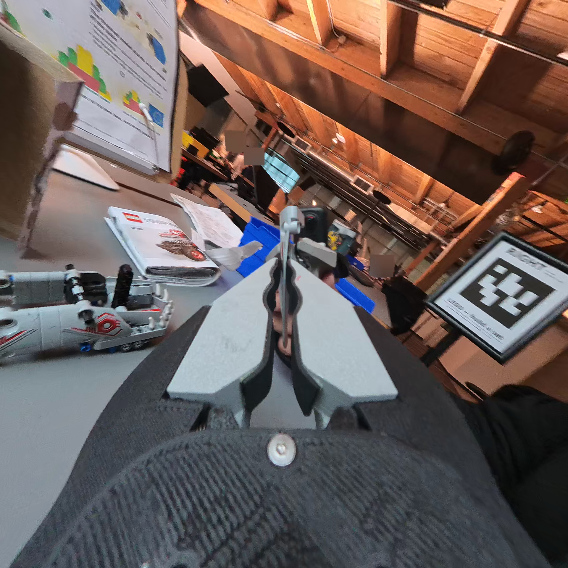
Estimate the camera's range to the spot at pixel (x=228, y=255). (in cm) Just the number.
32.4
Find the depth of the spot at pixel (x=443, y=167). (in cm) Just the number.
366.7
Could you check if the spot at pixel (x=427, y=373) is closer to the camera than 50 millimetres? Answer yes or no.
no
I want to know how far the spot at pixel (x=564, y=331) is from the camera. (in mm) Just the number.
4189
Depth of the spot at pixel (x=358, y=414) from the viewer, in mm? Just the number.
60
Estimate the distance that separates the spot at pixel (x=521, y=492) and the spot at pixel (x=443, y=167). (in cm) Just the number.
453.4
